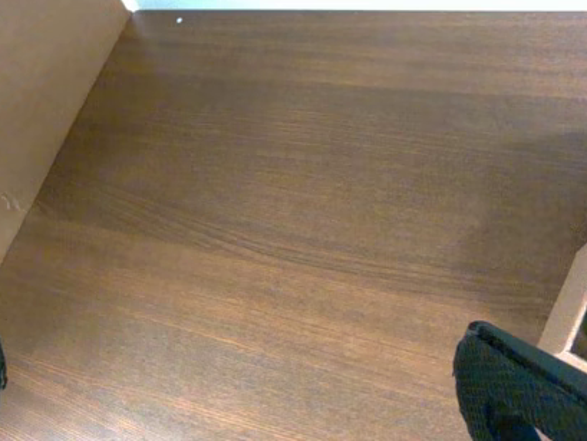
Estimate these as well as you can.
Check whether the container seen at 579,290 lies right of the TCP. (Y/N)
Y
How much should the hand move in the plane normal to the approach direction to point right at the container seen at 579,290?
right by 29.4 cm; down by 18.6 cm
